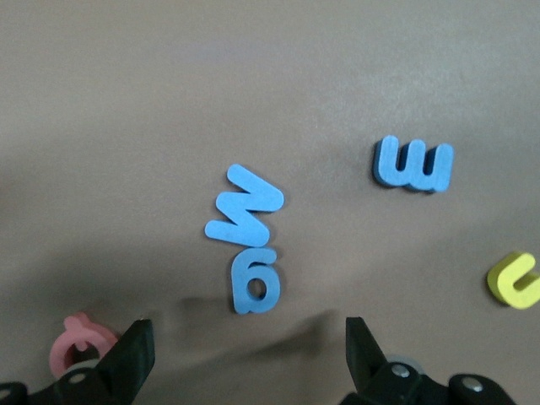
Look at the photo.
Q: An instruction says 'move ___ from the yellow U-shaped letter located at <515, 284> to reach the blue letter located at <246, 270>' in the camera's view. Which word would make it wrong, left or right?
A: right
Q: If the yellow U-shaped letter located at <515, 284> and the blue letter located at <246, 270> were packed in a box in reverse order from how the photo shows them, which side would the yellow U-shaped letter located at <515, 284> be on, right or left?
A: left
